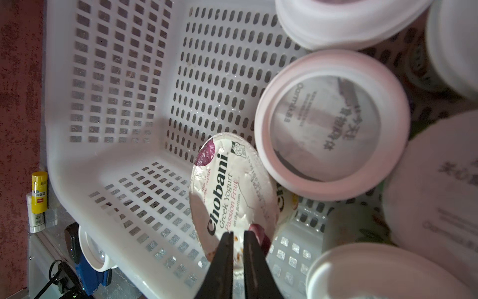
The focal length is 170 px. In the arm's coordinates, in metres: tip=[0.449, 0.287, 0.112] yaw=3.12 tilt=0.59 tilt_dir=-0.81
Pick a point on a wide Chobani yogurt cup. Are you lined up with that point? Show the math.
Wide Chobani yogurt cup: at (236, 195)
Spot straight below the gripper: (247, 228)
Gap right in the image: about -0.010 m
Gap up in the image: about 0.017 m
Image right, in the arm's axes = (cos(yaw), sin(yaw)) = (cos(3.12), sin(3.12)) = (-1.000, 0.022)
Image up, in the arm's axes = (-sin(yaw), cos(yaw)) = (-0.022, -1.000)
Move = gap right * image right + gap up * image up = -0.010 * (-1.000, 0.022) + 0.017 * (-0.022, -1.000) = (0.010, -0.017) m
Goal = tip + move = (0.449, 0.287) + (0.010, -0.017) = (0.459, 0.270) m
Length of the move = sqrt(0.010^2 + (-0.017)^2) = 0.01972 m
Lined up (within 0.02 m)? 0.01972 < 0.02, so yes
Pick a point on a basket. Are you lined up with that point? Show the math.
Basket: at (160, 73)
Spot straight below the gripper: (247, 228)
Gap right in the image: about -0.142 m
Gap up in the image: about 0.129 m
Image right, in the arm's axes = (cos(yaw), sin(yaw)) = (cos(3.12), sin(3.12)) = (-1.000, 0.022)
Image up, in the arm's axes = (-sin(yaw), cos(yaw)) = (-0.022, -1.000)
Move = gap right * image right + gap up * image up = -0.142 * (-1.000, 0.022) + 0.129 * (-0.022, -1.000) = (0.139, -0.132) m
Goal = tip + move = (0.449, 0.287) + (0.139, -0.132) = (0.588, 0.155) m
Length of the move = sqrt(0.139^2 + (-0.132)^2) = 0.192 m
Lined up (within 0.02 m)? 0.192 >= 0.02, so no
